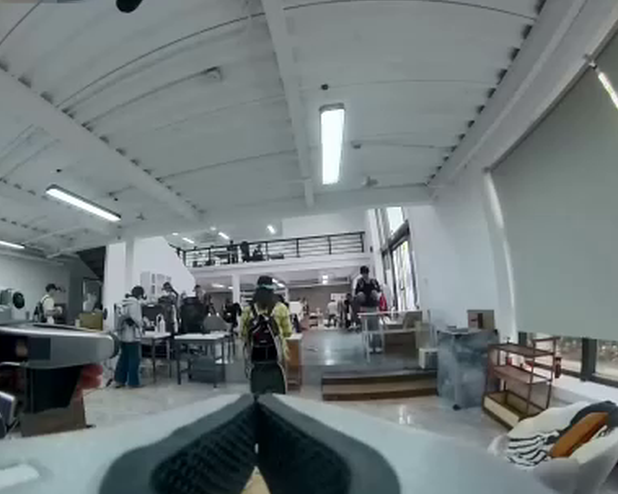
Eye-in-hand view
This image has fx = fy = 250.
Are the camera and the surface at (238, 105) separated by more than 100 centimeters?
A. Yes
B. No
A. Yes
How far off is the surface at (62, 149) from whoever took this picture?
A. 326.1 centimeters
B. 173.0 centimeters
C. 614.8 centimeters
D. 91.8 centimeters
B. 173.0 centimeters
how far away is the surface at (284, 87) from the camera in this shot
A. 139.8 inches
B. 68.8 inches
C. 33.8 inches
B. 68.8 inches
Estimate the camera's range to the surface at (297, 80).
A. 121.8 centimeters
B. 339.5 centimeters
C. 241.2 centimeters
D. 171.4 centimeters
D. 171.4 centimeters
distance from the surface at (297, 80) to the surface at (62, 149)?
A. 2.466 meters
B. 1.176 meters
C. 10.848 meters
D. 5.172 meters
A. 2.466 meters
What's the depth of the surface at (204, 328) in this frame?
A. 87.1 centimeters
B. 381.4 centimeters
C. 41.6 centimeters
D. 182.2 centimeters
B. 381.4 centimeters
